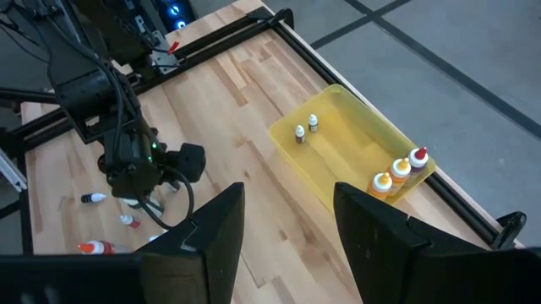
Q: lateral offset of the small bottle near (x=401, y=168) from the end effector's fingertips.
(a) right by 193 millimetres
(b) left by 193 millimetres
a

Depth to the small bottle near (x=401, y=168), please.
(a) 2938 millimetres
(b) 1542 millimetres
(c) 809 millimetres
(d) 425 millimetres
d

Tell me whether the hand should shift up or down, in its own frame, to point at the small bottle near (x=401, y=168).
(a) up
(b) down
b

